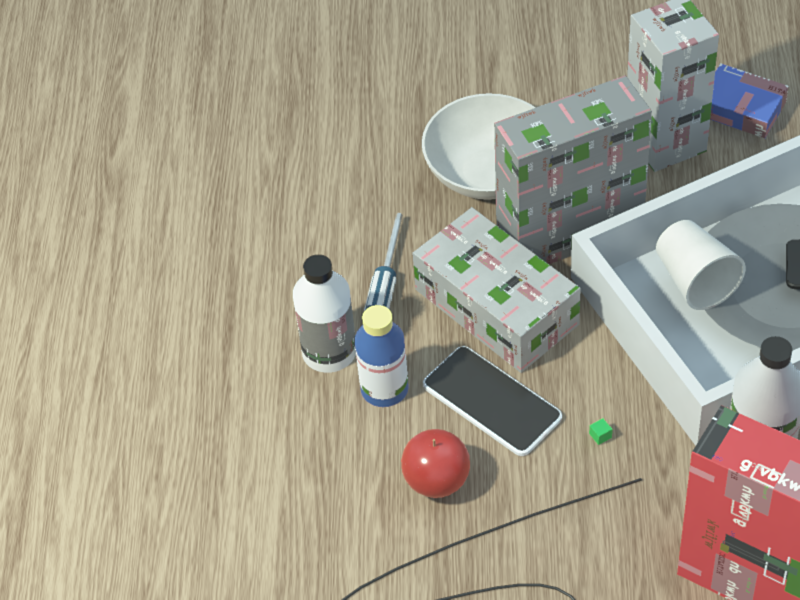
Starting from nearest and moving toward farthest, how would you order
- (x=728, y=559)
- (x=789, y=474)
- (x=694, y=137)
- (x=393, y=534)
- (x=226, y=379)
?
(x=789, y=474)
(x=728, y=559)
(x=393, y=534)
(x=226, y=379)
(x=694, y=137)

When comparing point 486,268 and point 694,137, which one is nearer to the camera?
point 486,268

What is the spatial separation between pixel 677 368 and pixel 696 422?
0.059 meters

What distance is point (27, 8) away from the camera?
8.085 feet

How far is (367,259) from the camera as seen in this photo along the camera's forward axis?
2.176 meters

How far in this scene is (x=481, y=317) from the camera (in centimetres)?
205.8

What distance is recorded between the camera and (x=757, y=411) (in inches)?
72.84

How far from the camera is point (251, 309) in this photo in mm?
2141

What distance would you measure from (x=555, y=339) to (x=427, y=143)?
30.1cm

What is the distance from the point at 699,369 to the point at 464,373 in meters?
0.252

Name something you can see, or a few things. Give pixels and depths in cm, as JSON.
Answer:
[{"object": "block", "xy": [600, 431], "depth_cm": 199.4}, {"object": "cup", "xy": [699, 264], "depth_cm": 202.9}]

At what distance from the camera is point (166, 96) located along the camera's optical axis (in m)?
2.353

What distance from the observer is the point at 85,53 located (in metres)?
2.407

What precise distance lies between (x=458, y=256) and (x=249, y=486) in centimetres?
34.0

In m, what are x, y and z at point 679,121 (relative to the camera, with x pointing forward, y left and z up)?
(2.182, -0.319, 0.204)

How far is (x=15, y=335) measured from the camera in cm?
213.6

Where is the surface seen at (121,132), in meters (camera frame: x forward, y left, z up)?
(2.320, 0.338, 0.203)

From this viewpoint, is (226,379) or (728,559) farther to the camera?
(226,379)
